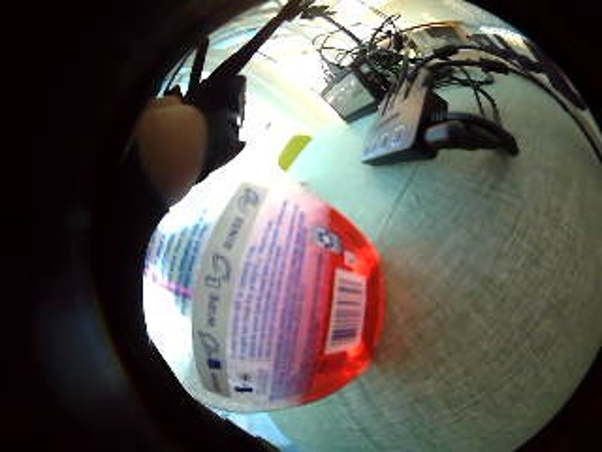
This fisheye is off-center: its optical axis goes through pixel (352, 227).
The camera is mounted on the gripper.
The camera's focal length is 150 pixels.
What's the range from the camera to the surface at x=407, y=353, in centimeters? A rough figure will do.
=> 6 centimeters
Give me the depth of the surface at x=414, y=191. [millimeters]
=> 108 millimeters
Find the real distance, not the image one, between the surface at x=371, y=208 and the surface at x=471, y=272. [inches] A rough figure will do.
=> 4 inches
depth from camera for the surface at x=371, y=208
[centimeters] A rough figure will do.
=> 13 centimeters
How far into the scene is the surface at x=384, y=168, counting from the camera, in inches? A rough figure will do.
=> 6 inches
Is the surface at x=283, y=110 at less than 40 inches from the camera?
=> no
